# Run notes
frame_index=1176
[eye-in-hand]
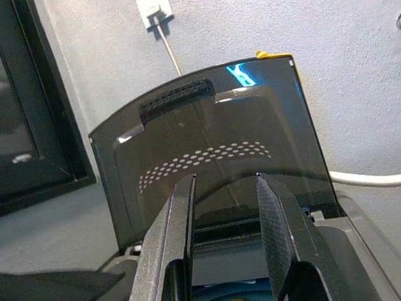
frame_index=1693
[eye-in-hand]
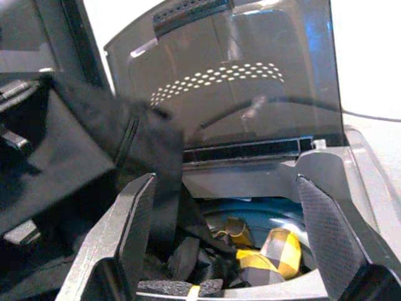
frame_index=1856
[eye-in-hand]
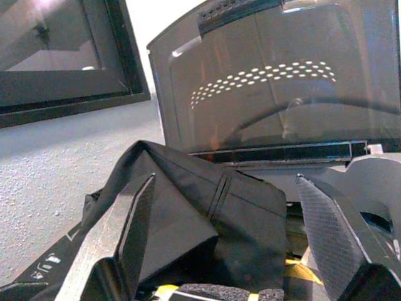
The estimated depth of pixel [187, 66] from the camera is 524 millimetres.
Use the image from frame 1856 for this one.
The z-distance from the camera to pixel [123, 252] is 70 millimetres.
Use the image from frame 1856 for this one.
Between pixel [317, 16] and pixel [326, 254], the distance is 402 millimetres.
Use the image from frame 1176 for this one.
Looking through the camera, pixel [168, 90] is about 497 millimetres away.
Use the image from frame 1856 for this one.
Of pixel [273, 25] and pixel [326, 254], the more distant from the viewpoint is pixel [273, 25].
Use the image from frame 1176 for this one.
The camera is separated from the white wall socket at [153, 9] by 641 millimetres.
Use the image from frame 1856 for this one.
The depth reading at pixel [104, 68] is 704 millimetres.
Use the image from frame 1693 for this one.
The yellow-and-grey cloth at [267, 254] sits 422 millimetres from the camera.
